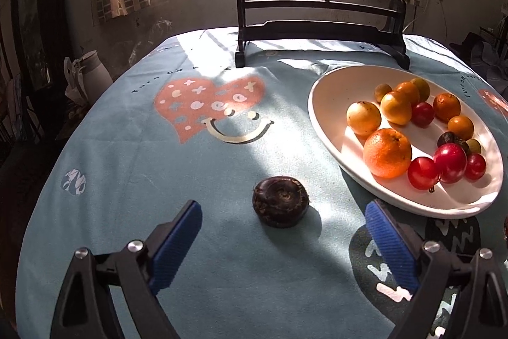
To grasp the dark passion fruit located at x=280, y=199, what opening width is needed?
4.3 cm
